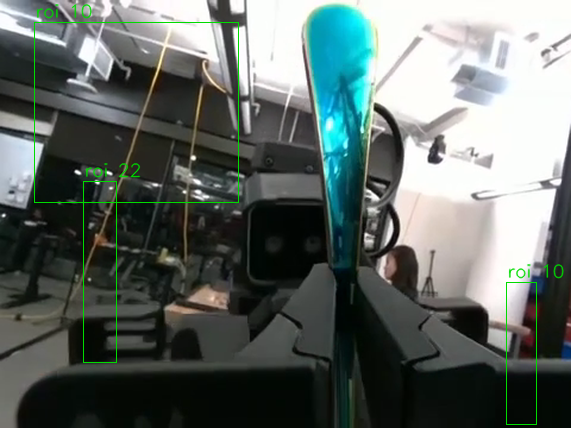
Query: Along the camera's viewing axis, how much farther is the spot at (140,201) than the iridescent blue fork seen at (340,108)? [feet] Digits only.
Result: 15.1
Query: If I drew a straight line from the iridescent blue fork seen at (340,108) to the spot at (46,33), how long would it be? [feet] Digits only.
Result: 16.0
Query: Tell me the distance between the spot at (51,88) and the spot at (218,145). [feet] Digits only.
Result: 6.9
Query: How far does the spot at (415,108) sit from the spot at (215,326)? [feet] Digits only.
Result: 15.5
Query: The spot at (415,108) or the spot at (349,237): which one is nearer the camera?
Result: spot at (349,237)
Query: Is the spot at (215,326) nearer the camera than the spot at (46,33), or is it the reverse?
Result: spot at (215,326)
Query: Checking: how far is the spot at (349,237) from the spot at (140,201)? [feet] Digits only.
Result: 16.2
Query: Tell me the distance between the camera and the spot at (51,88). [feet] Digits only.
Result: 15.8
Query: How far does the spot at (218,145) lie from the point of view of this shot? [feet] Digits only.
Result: 16.2
